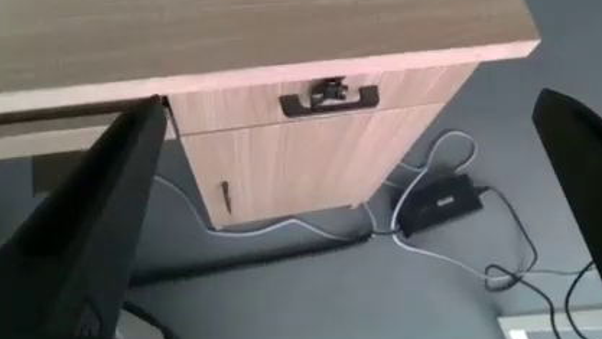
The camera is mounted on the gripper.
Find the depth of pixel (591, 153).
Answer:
about 9.9 cm
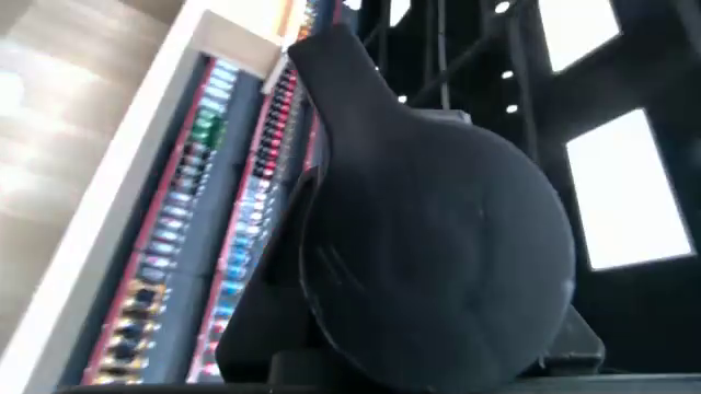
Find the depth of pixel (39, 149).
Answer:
about 52.5 cm
